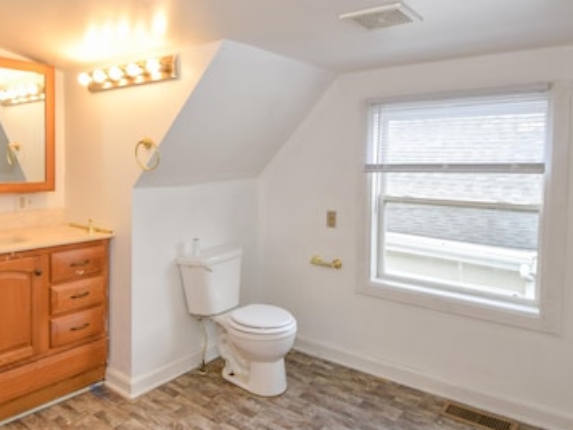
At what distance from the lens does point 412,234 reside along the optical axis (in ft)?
9.63

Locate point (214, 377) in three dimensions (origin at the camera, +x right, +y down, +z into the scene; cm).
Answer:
(-48, 103, 289)

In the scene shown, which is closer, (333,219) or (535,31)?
(535,31)

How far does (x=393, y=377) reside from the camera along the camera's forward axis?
2964mm

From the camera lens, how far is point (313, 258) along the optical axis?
3.23 m

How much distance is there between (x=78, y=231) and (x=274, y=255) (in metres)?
1.45

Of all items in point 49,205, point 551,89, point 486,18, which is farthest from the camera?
point 49,205

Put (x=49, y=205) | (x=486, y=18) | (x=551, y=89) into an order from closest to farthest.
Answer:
(x=486, y=18)
(x=551, y=89)
(x=49, y=205)

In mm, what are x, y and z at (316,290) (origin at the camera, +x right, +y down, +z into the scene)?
(193, 529, 3256)

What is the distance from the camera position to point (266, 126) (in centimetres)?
288

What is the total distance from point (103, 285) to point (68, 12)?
62.0 inches

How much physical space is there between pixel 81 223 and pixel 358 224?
1846 millimetres

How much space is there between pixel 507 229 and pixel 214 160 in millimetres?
1756

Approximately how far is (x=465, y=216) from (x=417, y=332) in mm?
772

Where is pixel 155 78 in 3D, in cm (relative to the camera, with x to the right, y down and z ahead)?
(-72, -75, 225)

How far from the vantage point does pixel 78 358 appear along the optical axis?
2528 mm

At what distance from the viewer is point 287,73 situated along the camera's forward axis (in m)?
2.56

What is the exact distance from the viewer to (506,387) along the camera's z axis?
8.69ft

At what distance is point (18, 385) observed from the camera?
226cm

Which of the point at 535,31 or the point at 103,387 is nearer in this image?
the point at 535,31

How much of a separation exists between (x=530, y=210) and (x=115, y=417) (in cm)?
251

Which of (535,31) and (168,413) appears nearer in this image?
(535,31)

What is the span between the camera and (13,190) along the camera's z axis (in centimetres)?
256
